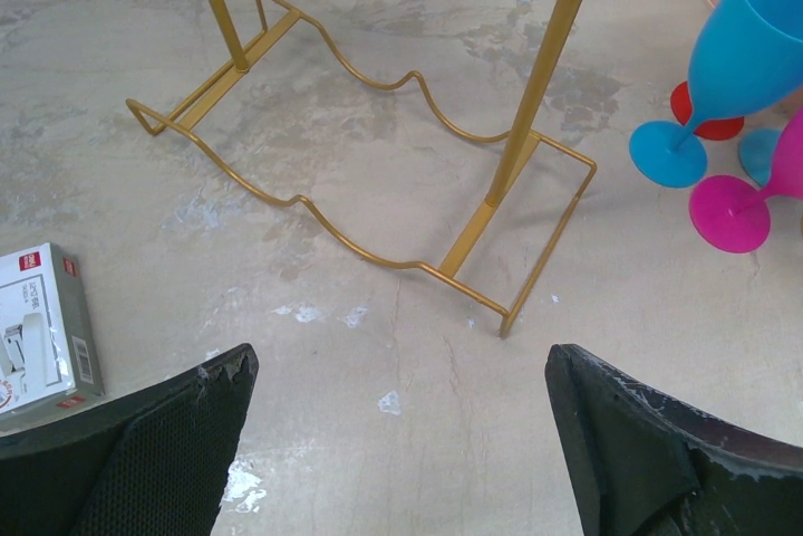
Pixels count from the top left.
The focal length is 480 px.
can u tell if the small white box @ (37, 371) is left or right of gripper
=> Left
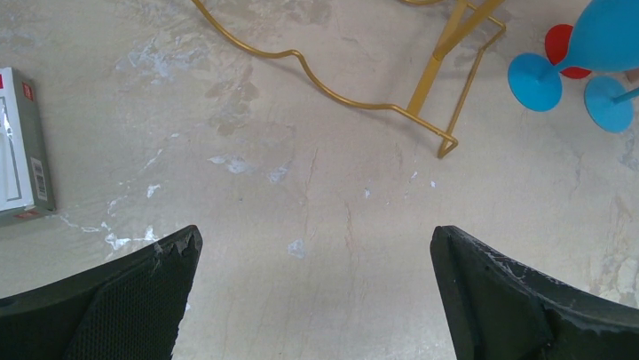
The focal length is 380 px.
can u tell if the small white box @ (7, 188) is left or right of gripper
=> Left
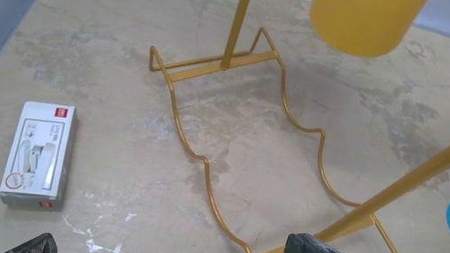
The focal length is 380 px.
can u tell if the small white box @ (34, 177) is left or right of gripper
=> Left
